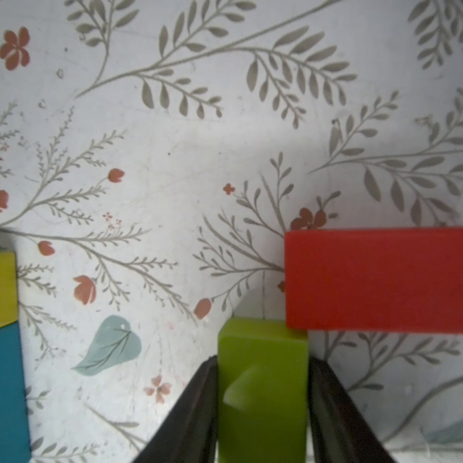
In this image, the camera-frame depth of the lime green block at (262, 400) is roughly 3.3 inches.
